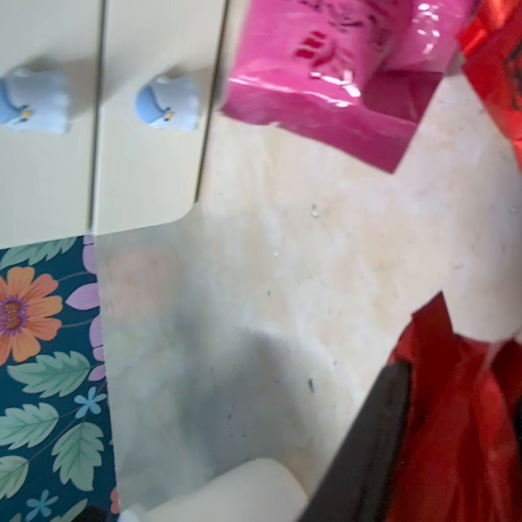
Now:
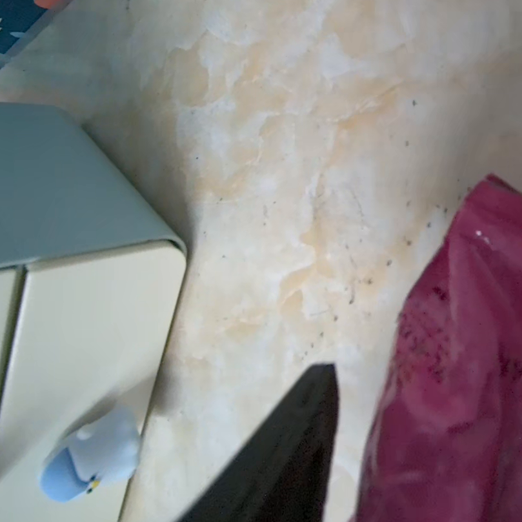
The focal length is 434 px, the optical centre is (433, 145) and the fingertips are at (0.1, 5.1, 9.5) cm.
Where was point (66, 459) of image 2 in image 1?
[150, 91]
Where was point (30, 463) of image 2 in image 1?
[128, 91]
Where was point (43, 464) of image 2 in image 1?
[136, 93]
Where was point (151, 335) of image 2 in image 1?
[208, 30]
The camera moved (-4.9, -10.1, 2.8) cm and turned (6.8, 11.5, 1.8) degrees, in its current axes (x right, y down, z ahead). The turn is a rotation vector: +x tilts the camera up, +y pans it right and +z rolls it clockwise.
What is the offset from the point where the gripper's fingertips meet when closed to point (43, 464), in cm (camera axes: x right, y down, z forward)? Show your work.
In image 1: (136, 93)
Lens distortion: small, but non-square pixels can throw off triangulation
Estimated depth ≈ 15.6 cm
Right of the camera ≈ -14.1 cm
Down from the camera ≈ 10.7 cm
Offset = (right, down, depth) - fingertips = (-14.1, 10.7, 15.6) - (0.1, 5.1, 9.5) = (-14.2, 5.6, 6.1) cm
Is that point where the fingertips would close? no
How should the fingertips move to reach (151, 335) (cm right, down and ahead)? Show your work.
In image 1: (208, 30)
Lens distortion: small, but non-square pixels can throw off triangulation
Estimated depth ≈ 17.8 cm
Right of the camera ≈ -11.6 cm
Down from the camera ≈ 7.3 cm
Offset = (right, down, depth) - fingertips = (-11.6, 7.3, 17.8) - (0.1, 5.1, 9.5) = (-11.7, 2.2, 8.3) cm
Is that point where the fingertips would close? no
